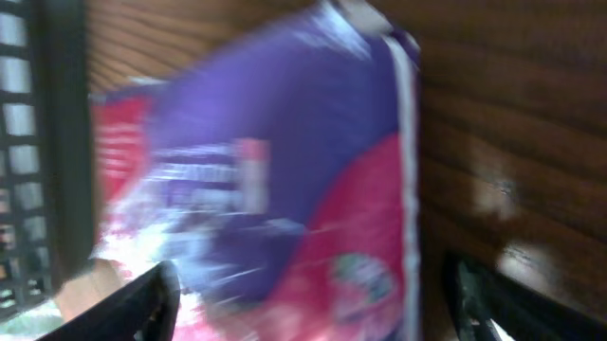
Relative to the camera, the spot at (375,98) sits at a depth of 6.2 cm.
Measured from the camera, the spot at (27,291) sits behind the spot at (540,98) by 23.1 cm.
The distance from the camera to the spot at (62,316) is 55.3 cm.
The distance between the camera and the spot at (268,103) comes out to 6.4 cm.
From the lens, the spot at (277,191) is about 6.4 cm away.
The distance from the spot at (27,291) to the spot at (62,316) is 32.6 cm.
